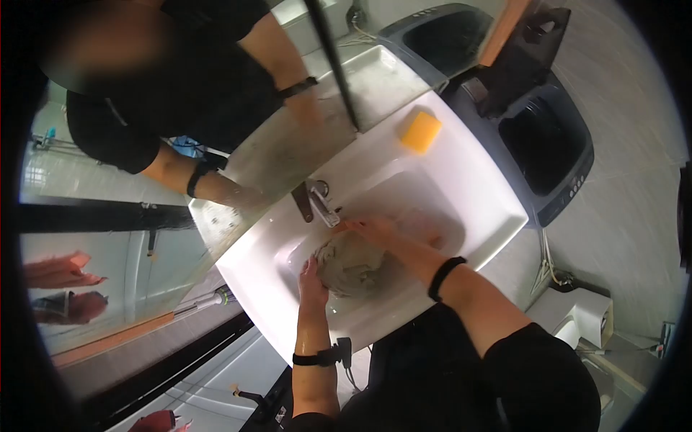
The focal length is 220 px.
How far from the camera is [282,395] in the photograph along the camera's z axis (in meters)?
0.464

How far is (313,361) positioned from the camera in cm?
37.0

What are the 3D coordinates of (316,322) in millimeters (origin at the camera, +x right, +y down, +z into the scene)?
(-86, 222, 421)

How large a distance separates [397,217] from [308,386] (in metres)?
0.464

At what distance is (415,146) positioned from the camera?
537 mm

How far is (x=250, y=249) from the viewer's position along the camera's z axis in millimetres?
566

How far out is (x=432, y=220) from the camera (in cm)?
56.1

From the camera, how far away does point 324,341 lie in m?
0.411

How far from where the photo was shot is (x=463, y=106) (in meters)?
0.473

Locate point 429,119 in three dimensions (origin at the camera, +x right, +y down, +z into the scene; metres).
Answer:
(0.188, -0.255, 0.518)

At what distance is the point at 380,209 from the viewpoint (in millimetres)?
595

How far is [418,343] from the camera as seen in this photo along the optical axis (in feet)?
1.528

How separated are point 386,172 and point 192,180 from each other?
1.568 ft

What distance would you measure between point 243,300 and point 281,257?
7.52 inches

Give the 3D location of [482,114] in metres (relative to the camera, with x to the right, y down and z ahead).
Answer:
(0.315, -0.258, 0.450)
